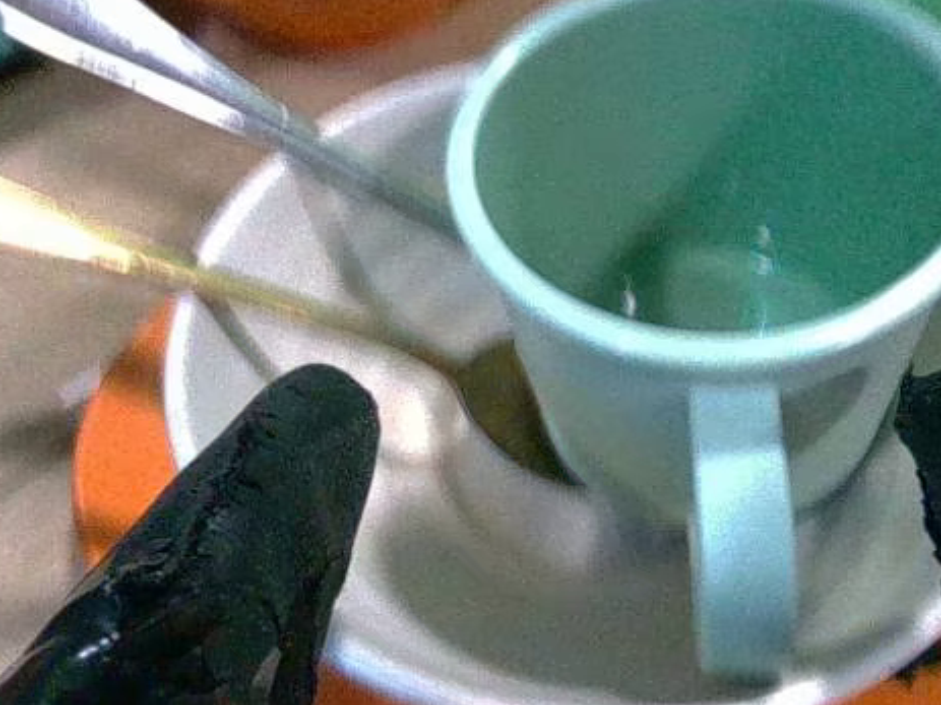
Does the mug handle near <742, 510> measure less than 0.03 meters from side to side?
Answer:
yes
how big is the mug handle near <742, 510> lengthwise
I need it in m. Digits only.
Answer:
0.038
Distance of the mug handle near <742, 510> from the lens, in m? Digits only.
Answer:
0.106
